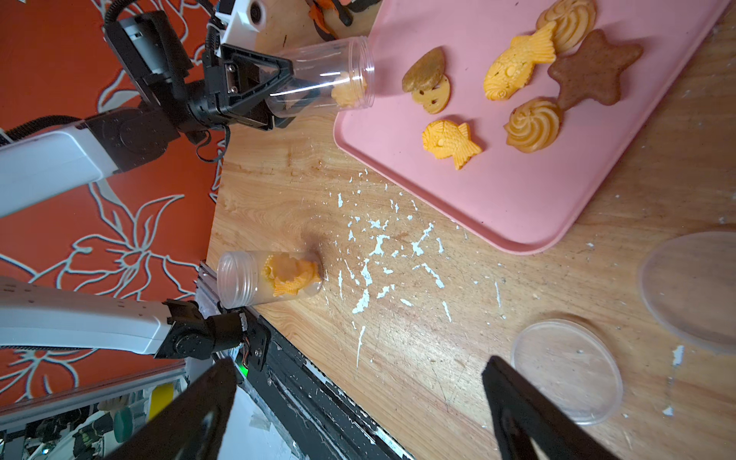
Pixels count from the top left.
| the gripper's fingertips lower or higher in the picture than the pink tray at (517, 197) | Lower |
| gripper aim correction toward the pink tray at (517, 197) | Right by 136 mm; up by 7 mm |
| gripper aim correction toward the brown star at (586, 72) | Right by 165 mm; up by 96 mm |
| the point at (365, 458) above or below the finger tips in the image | Below |
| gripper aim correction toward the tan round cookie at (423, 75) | Right by 65 mm; up by 98 mm |
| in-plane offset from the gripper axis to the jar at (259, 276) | Left by 124 mm; down by 104 mm |
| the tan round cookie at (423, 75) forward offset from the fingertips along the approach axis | 252 mm |
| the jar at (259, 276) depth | 312 mm |
